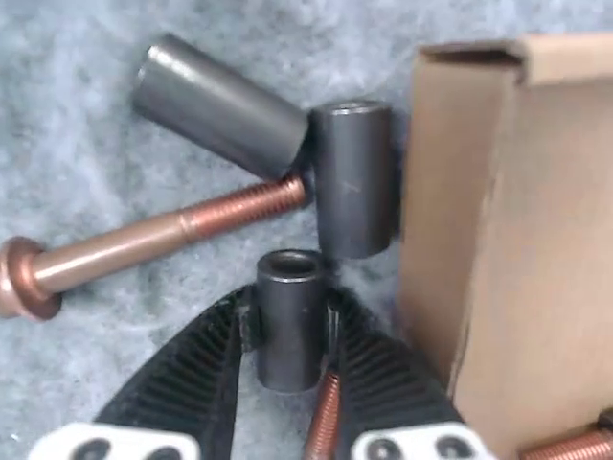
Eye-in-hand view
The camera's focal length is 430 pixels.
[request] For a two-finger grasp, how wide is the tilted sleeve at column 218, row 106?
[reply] 0.8 inches
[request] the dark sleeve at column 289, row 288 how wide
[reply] 0.7 inches
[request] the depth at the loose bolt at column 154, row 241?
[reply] 4.4 inches
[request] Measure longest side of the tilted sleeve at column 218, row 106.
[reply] 1.5 inches
